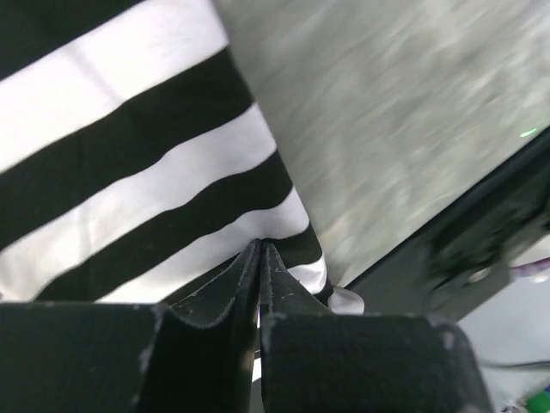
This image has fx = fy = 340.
Question: distance from camera to the spot at pixel 506,244 in cm? Roughly is fine. Just the number.
Answer: 22

Question: does the spot at pixel 448,327 exceed 6 cm in distance from the camera
Write 1 for yes and 0 for no.
Answer: 0

Question: Could you work out the distance between the spot at pixel 271,231 and the spot at pixel 448,327 in cm? Roughly is fine. Just the number.
Answer: 12

Question: What depth does the camera see the spot at pixel 469,92 at in cm? Roughly is fine. Just the number.
Answer: 15

Question: Say the depth of the spot at pixel 149,126. I need it in cm. Roughly is fine. Just the number.
Answer: 11

Question: Distance of the spot at pixel 102,37 from the lens in cm? Roughly is fine. Just the number.
Answer: 10

Question: What's the distance to the spot at pixel 271,231 from the camera position in cm? Roughly is fine. Just the number.
Answer: 15

